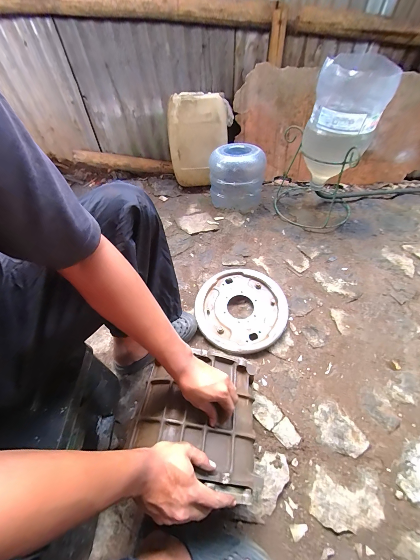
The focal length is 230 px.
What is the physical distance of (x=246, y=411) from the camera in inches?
19.07

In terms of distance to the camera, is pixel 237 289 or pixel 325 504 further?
pixel 237 289

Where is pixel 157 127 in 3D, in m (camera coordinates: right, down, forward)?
(-0.280, -0.814, 1.213)

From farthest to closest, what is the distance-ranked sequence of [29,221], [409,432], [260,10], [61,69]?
[61,69] → [260,10] → [409,432] → [29,221]

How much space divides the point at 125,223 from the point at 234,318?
0.483m

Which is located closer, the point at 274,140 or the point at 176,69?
the point at 176,69

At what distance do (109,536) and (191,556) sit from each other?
0.196m

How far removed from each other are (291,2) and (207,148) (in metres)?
0.558

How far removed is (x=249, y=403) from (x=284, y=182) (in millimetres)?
1198

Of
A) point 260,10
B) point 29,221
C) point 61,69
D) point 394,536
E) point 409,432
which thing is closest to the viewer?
point 29,221

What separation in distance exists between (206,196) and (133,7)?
2.374 feet

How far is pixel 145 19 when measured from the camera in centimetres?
88.1

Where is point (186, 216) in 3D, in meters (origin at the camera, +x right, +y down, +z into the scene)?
(-0.112, -0.306, 1.090)

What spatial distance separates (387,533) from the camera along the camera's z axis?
0.449m

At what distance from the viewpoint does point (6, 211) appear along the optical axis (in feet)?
0.685

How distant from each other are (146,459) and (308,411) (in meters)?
0.436

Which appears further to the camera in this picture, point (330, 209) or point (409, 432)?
point (330, 209)

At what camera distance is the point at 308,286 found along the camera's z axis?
849 mm

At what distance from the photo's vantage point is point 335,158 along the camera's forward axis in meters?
0.835

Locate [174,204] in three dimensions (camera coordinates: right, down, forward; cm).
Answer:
(-18.6, -39.4, 118.6)

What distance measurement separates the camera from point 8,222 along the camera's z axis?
8.44 inches

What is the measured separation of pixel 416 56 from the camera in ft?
3.627

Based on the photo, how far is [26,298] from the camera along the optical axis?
0.364m
